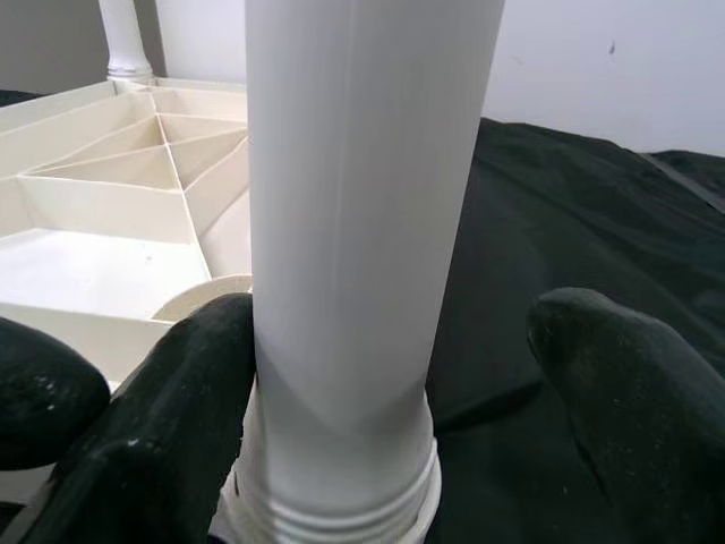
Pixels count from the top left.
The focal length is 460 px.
Question: how much further back is pixel (15, 181) compared to pixel (658, 347)
(in m)
Answer: 0.197 m.

Question: Find the distance between pixel (602, 28) and the camera. (in m)
Answer: 0.482 m.

Question: For this image, determine the depth of pixel (428, 262). (in m)
Answer: 0.075 m.

Question: What's the z-distance of pixel (538, 160) from the camera (m)?
Answer: 0.509 m.

Question: Is the camera closer to pixel (556, 317) than to pixel (153, 206)?
Answer: Yes.

